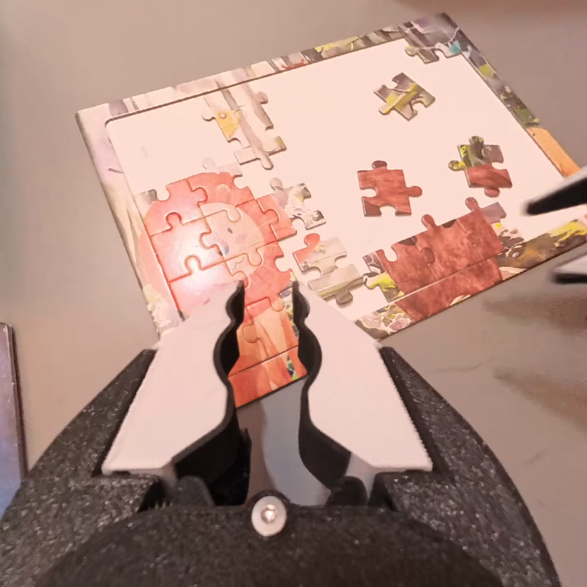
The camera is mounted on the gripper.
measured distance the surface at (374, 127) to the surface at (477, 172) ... 7.7 cm
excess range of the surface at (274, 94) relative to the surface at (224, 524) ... 18.5 cm
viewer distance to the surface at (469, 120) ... 24.4 cm
